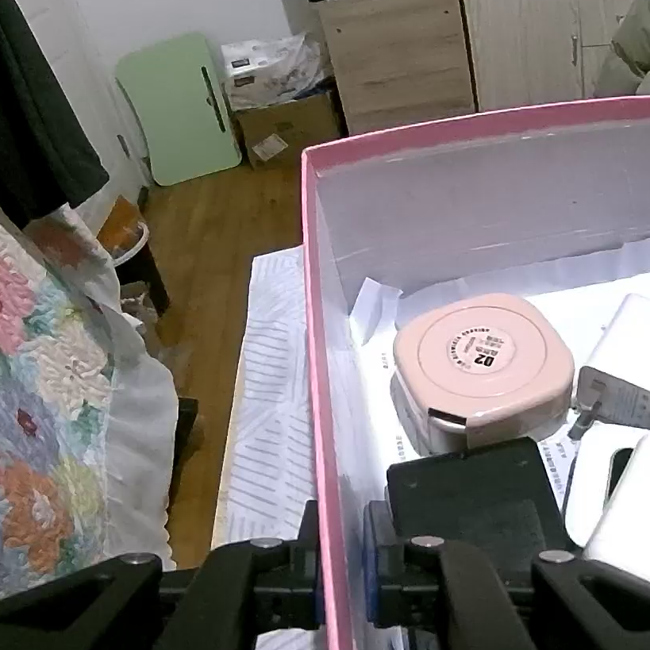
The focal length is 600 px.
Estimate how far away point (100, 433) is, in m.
0.959
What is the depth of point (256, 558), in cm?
9.5
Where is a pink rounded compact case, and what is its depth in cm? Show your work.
Pixel: (484, 368)
Edges: (399, 383), (572, 358)
Apparent span = √((572 - 399)² + (383 - 358)²) = 175 px
Real span ≈ 7.3 cm
Depth = focal length · real span / apparent span = 600 · 7.3 / 175 = 25.0 cm
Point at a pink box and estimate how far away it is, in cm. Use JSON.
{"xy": [409, 206], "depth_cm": 25.9}
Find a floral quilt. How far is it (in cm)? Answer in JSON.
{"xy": [4, 411], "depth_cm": 76.8}
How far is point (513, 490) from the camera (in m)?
0.206
